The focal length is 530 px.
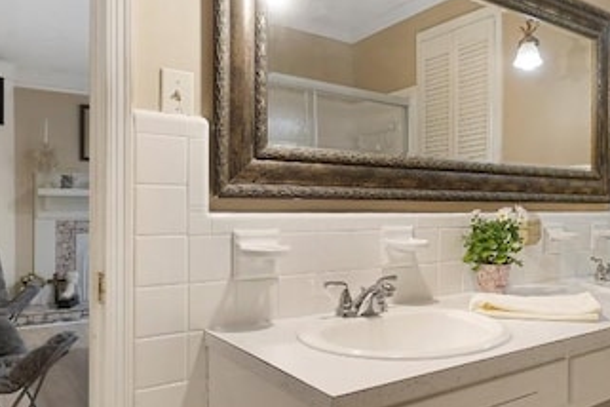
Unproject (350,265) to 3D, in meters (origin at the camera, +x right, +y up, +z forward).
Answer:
(0.14, -0.17, 1.47)

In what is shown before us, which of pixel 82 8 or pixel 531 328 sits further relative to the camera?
pixel 82 8

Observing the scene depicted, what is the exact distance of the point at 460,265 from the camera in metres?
1.66

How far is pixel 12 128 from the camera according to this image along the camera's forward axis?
5.70 metres

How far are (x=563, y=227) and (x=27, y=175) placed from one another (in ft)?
17.3

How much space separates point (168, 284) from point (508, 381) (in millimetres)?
778

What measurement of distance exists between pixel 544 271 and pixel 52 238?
16.8 feet

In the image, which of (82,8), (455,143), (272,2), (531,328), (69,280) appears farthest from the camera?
(69,280)

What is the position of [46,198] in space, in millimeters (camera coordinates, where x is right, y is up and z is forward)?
(-2440, 33, 5730)

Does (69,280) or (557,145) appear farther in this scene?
(69,280)

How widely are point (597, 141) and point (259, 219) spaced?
1560 mm

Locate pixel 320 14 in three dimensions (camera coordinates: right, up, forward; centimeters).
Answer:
(5, 52, 150)

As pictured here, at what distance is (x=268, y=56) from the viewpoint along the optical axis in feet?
4.62

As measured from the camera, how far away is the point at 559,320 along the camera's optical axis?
1.25m

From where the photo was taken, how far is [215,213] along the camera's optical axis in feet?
4.35

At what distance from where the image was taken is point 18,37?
4856 mm

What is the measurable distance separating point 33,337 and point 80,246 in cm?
126

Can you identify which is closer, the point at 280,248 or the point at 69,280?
the point at 280,248

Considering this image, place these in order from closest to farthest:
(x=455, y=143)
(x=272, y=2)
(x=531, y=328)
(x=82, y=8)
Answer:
(x=531, y=328), (x=272, y=2), (x=455, y=143), (x=82, y=8)

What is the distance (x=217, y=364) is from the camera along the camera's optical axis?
1256 millimetres

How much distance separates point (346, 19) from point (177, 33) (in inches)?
19.0

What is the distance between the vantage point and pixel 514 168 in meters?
1.82

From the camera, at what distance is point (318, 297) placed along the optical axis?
1420mm
